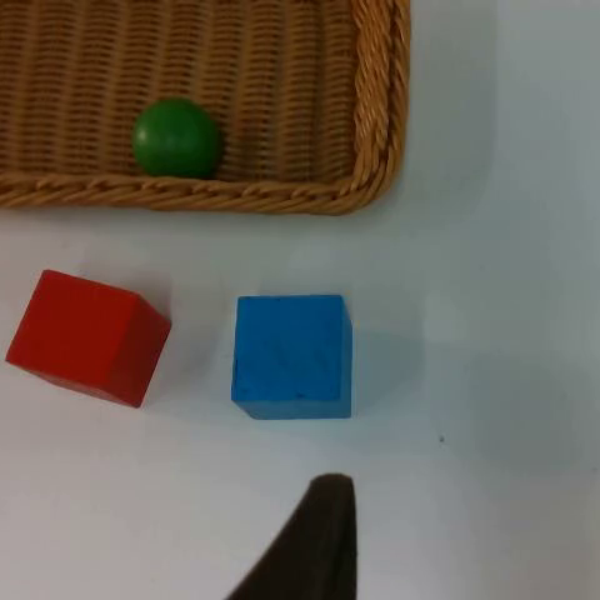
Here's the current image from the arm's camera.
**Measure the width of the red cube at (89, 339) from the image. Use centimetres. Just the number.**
6.6

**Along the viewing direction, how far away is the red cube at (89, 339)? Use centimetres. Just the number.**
35.2

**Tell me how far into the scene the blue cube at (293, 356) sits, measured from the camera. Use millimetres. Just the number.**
341

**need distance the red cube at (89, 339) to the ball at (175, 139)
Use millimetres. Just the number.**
108

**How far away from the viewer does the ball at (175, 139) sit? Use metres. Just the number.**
0.381

